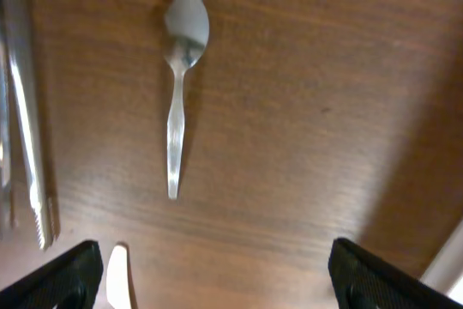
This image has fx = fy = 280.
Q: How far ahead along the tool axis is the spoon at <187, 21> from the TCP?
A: 111 millimetres
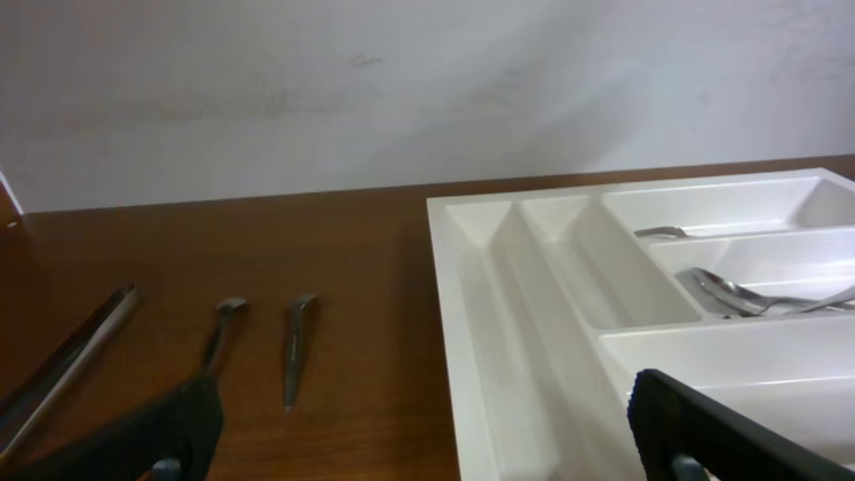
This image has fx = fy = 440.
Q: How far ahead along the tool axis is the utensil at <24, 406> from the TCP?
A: 152 millimetres
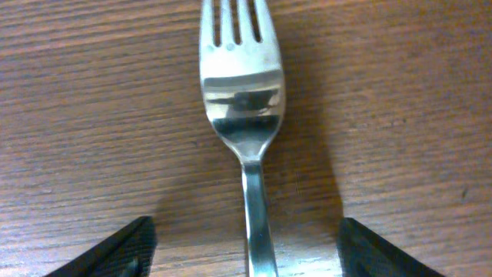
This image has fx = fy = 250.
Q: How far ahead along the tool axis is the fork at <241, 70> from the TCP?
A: 10 millimetres
